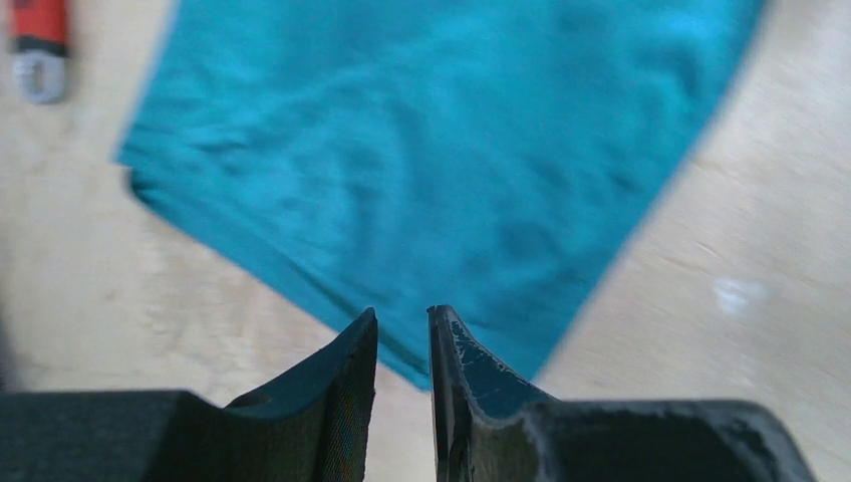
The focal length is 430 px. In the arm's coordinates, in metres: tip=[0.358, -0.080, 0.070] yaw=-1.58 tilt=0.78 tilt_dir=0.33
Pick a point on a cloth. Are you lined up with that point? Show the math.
Cloth: pixel (414, 151)
Spot straight below the gripper: (452, 286)
Offset right in the image ~ -0.019 m
Offset up in the image ~ 0.063 m
Image right, in the arm's axes = (cos(yaw), sin(yaw)) = (cos(-1.58), sin(-1.58)) = (-0.009, -1.000)
Image up, in the arm's axes = (-sin(yaw), cos(yaw)) = (1.000, -0.009)
Move = offset right * image right + offset up * image up = -0.019 * (-0.009, -1.000) + 0.063 * (1.000, -0.009) = (0.063, 0.018) m
Goal = tip + move = (0.358, -0.080) + (0.063, 0.018) = (0.421, -0.062) m
Distance to move = sqrt(0.063**2 + 0.018**2) = 0.066 m
Lined up (within 0.02 m)? 0.066 >= 0.02, so no
